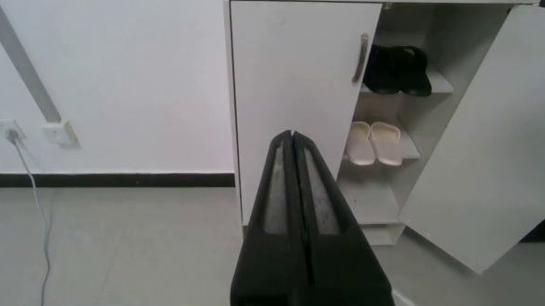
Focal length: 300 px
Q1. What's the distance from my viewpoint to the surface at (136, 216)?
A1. 106.2 cm

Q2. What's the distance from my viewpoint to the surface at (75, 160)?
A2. 105.8 cm

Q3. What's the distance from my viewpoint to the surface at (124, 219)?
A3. 105.1 cm

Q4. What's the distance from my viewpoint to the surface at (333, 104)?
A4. 60.8 cm

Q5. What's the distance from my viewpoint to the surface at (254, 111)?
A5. 59.9 cm

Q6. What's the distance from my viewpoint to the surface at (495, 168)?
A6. 65.5 cm

